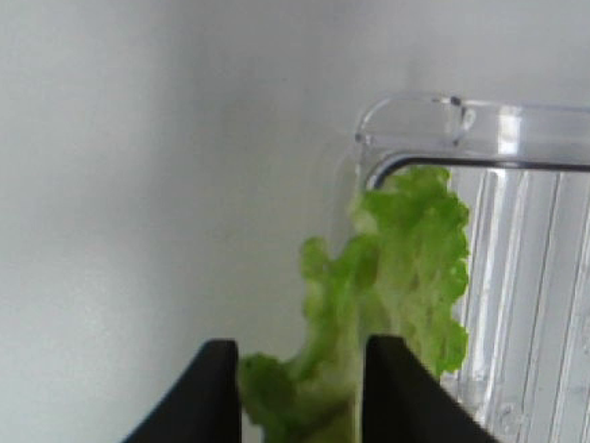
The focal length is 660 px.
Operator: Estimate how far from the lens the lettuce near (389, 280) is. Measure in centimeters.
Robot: 14.4 cm.
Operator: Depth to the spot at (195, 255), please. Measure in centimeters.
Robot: 18.0 cm.
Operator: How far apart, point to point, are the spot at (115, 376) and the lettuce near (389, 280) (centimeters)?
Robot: 8.5 cm.
